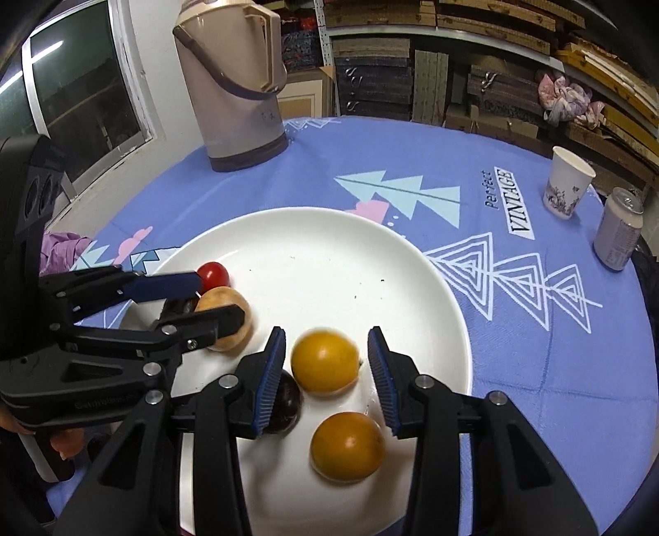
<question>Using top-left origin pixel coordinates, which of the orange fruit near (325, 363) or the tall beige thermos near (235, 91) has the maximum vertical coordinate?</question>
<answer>the orange fruit</answer>
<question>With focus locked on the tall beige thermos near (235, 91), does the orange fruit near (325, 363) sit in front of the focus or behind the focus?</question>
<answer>in front of the focus</answer>
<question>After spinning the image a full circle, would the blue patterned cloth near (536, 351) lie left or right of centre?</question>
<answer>right</answer>
